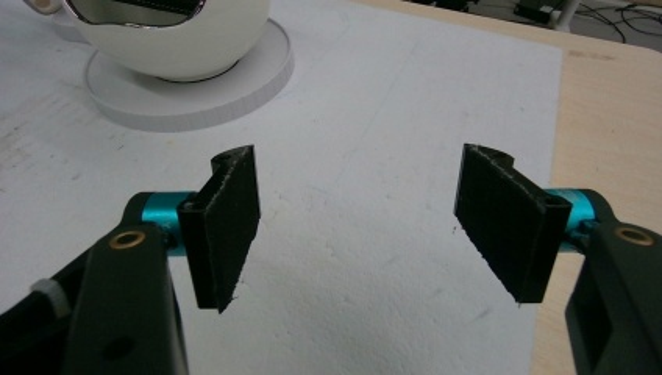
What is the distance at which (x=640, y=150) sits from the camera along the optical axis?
25.8 cm

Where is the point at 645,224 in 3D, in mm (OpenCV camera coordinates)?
(201, 24, 215)

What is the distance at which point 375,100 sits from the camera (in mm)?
265

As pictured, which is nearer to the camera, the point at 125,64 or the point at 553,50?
the point at 125,64

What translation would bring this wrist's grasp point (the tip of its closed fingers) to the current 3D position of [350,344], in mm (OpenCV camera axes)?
(0, 64, 40)

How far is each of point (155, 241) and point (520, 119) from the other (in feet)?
0.859

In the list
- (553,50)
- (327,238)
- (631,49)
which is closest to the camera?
(327,238)

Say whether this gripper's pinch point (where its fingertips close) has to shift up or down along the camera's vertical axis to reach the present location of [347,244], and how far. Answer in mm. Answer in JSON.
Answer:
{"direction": "down", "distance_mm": 25}

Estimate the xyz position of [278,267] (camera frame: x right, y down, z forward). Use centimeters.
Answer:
(-2.7, 4.2, 17.6)

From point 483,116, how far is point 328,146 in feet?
0.394

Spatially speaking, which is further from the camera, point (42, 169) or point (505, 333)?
point (42, 169)

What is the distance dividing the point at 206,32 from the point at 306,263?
15.5cm

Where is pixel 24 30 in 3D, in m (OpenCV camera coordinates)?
(-0.309, -0.158, 0.341)

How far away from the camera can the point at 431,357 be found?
14.9 centimetres

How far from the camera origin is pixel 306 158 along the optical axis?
0.740ft

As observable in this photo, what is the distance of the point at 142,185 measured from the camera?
21.2 centimetres

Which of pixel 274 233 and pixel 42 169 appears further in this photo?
pixel 42 169

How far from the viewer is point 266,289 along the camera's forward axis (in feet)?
0.554

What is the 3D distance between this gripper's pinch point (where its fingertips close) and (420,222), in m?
0.093

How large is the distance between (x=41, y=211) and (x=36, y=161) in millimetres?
48

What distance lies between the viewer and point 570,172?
0.243 meters

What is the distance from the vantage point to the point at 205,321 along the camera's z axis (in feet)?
0.522

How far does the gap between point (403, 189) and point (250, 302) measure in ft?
0.358

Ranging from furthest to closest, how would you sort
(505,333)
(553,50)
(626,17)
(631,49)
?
(626,17) → (631,49) → (553,50) → (505,333)

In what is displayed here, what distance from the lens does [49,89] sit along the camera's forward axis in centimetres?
27.7

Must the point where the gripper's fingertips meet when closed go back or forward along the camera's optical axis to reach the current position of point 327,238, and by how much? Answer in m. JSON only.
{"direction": "forward", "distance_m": 0.075}
